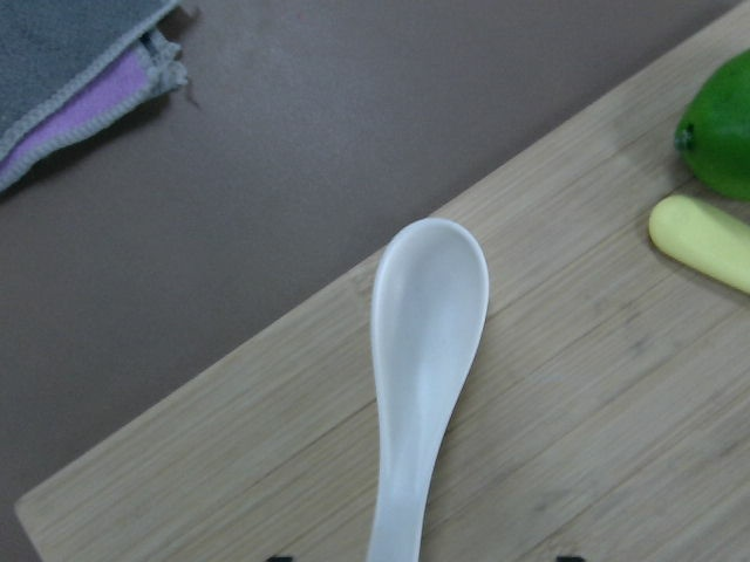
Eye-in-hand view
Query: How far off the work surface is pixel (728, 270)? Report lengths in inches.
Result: ~0.9 inches.
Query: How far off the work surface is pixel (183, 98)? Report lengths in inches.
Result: ~0.0 inches.
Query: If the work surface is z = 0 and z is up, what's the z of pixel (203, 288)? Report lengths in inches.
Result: ~0.0 inches.
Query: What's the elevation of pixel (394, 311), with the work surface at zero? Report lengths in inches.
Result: ~1.0 inches.
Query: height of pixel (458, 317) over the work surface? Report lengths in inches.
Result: ~1.0 inches.
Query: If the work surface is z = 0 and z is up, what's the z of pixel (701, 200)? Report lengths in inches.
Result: ~0.9 inches.
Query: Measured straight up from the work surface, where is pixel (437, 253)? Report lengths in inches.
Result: ~1.2 inches.
